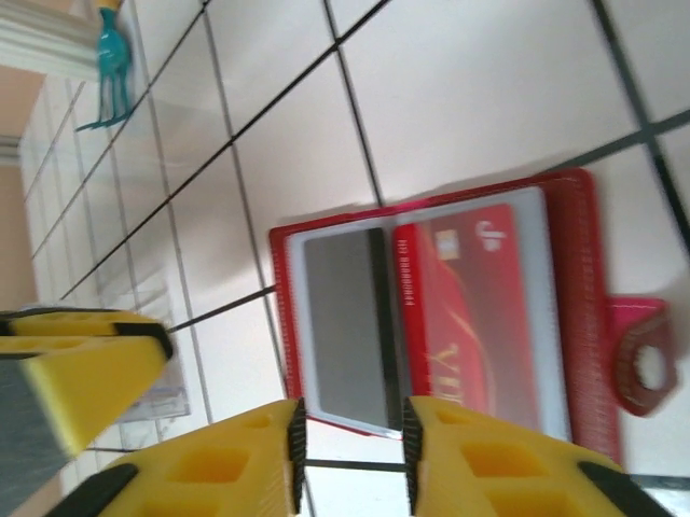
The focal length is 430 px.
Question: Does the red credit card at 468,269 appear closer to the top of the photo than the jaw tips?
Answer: Yes.

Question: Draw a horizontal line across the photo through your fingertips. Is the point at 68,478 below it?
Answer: Yes.

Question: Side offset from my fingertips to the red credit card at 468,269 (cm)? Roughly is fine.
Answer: Close to 4 cm right.

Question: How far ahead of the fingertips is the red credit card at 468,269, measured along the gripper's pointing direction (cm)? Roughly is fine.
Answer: Something like 7 cm.

